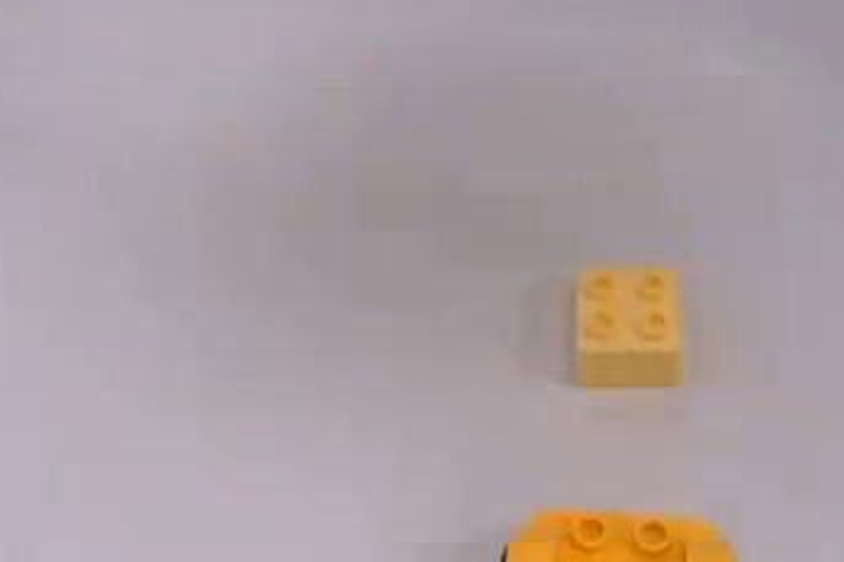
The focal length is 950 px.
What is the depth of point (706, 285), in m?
0.33
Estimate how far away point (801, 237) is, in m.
0.34
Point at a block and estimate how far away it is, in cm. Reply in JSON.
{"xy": [628, 327], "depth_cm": 29.7}
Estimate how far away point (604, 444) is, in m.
0.29
